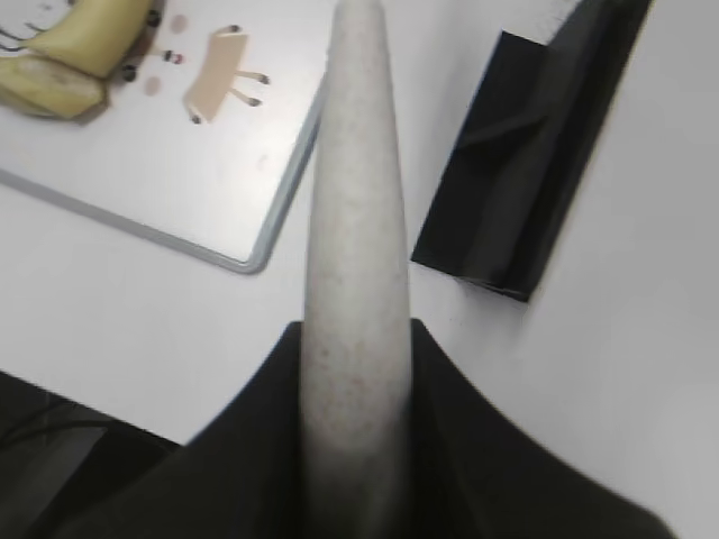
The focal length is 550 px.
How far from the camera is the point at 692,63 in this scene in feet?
1.138

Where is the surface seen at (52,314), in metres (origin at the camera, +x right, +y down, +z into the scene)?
(-0.200, 0.043, 0.359)

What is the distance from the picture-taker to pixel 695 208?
34.6 cm

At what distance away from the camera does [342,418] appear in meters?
0.090

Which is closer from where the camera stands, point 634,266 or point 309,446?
point 309,446

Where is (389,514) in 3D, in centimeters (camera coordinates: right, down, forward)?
(0.4, 4.3, 9.0)

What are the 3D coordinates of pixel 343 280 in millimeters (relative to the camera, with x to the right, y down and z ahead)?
(-3, 6, 97)

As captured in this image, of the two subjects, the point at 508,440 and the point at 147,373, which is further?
the point at 147,373

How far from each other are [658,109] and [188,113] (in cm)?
29.6

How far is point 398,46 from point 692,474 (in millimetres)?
325

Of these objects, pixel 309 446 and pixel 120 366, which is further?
pixel 120 366

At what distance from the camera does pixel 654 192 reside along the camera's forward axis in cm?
34.7

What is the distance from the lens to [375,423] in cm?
9.1

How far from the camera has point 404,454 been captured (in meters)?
0.093

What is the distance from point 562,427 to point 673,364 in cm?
7.9

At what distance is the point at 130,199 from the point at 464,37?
236mm

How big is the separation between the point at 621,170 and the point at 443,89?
0.403 ft

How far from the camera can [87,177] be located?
355 mm

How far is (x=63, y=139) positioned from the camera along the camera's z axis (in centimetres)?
35.5

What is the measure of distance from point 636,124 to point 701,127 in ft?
0.130

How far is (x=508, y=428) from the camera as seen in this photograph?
0.077 metres
